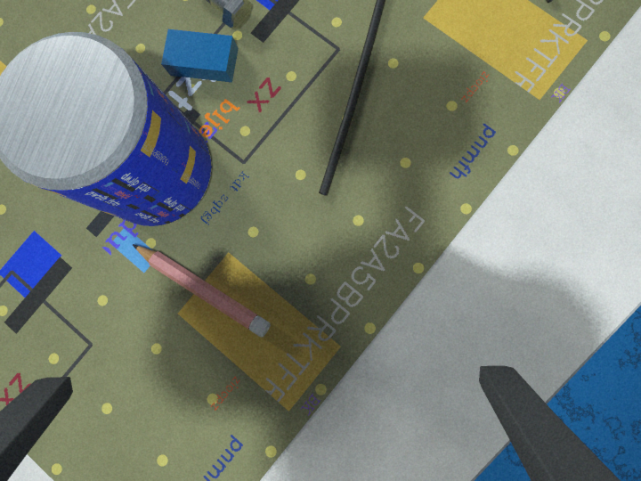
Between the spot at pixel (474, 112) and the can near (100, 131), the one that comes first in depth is the can near (100, 131).
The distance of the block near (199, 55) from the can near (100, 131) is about 4.9 inches.
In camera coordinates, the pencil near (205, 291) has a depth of 12.5 inches.
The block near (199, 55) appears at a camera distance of 13.0 inches.
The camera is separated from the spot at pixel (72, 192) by 9.3 inches.
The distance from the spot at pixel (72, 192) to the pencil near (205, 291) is 4.2 inches.
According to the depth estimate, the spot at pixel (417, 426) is 12.1 inches from the camera.
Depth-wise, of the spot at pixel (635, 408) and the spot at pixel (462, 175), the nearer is the spot at pixel (462, 175).
